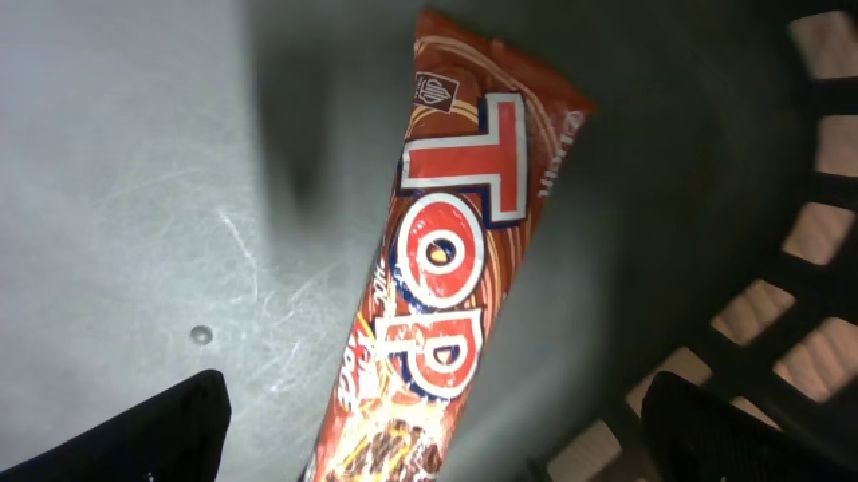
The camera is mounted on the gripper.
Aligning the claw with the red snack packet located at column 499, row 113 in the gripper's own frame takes 0.02 m to the right and 0.05 m up.
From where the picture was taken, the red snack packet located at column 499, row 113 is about 0.11 m away.
